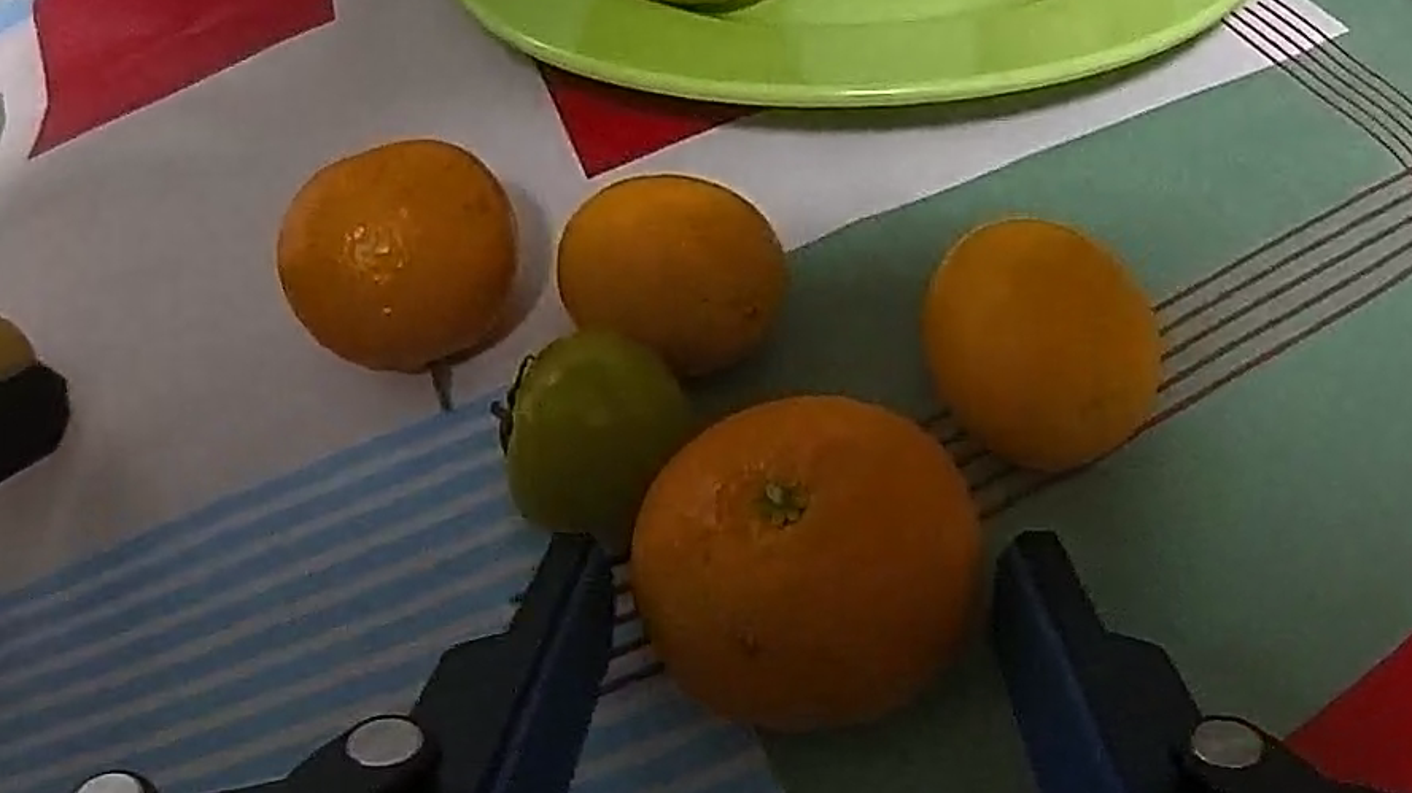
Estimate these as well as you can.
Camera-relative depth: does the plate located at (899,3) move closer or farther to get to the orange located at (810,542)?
closer

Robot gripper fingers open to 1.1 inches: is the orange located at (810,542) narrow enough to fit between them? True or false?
false

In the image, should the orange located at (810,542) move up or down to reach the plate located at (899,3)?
up

